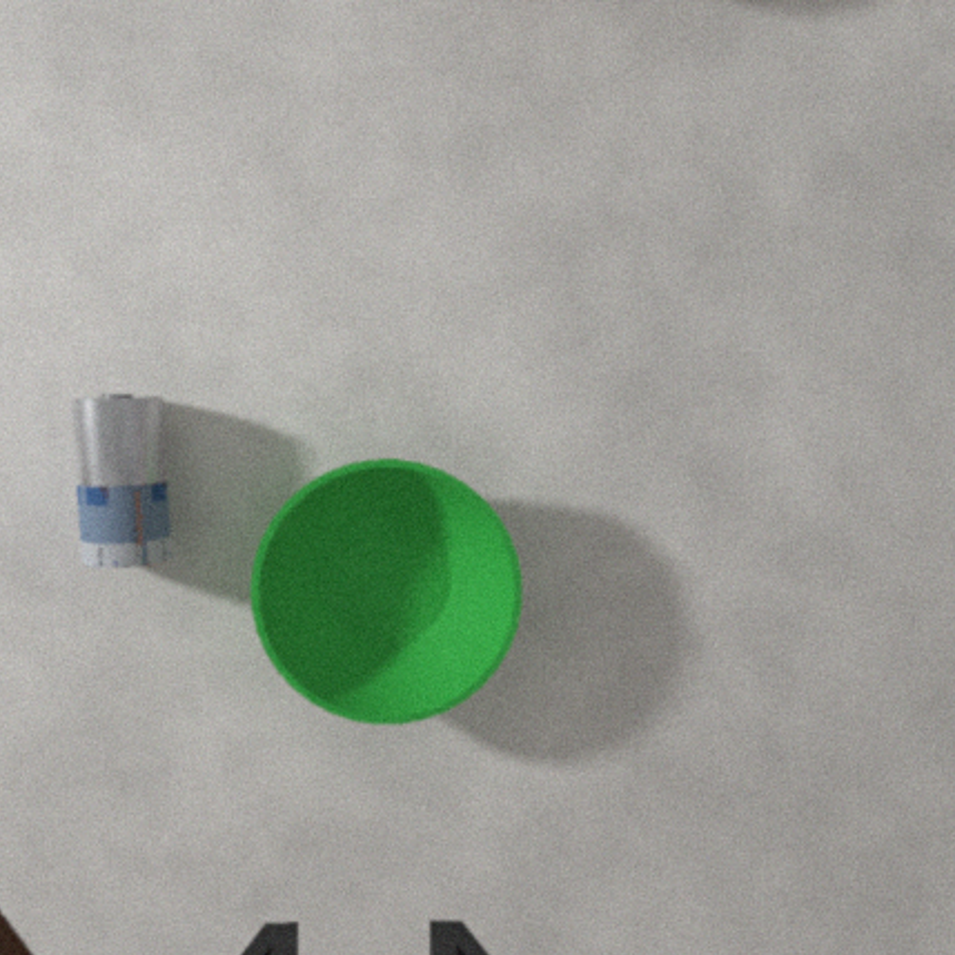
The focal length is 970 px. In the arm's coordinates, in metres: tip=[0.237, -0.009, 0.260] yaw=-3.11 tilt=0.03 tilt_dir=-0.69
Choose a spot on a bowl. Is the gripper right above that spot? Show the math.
Bowl: at (386, 591)
Spot straight below the gripper: (374, 562)
Error right in the image ≈ 0.005 m
Error up in the image ≈ -0.011 m
Image right, in the arm's axes = (cos(yaw), sin(yaw)) = (cos(-3.11), sin(-3.11)) = (-1.000, -0.032)
Image up, in the arm's axes = (-sin(yaw), cos(yaw)) = (0.032, -1.000)
Move = error right × image right + error up × image up = 0.005 × (-1.000, -0.032) + (-0.011) × (0.032, -1.000) = (-0.005, 0.011) m
Goal = tip + move = (0.237, -0.009) + (-0.005, 0.011) = (0.232, 0.002) m
Length of the move = √((-0.005)² + 0.011²) = 0.012 m
Lined up (within 0.02 m)? 0.012 < 0.02, so yes
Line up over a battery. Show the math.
Battery: at (121, 479)
Spot straight below the gripper: (374, 562)
Error right in the image ≈ -0.090 m
Error up in the image ≈ 0.036 m
Image right, in the arm's axes = (cos(yaw), sin(yaw)) = (cos(-3.11), sin(-3.11)) = (-1.000, -0.032)
Image up, in the arm's axes = (-sin(yaw), cos(yaw)) = (0.032, -1.000)
Move = error right × image right + error up × image up = -0.090 × (-1.000, -0.032) + 0.036 × (0.032, -1.000) = (0.091, -0.033) m
Goal = tip + move = (0.237, -0.009) + (0.091, -0.033) = (0.328, -0.042) m
Length of the move = √(0.091² + (-0.033)²) = 0.097 m
Already lined up (within 0.02 m)? 0.097 ≥ 0.02, so no
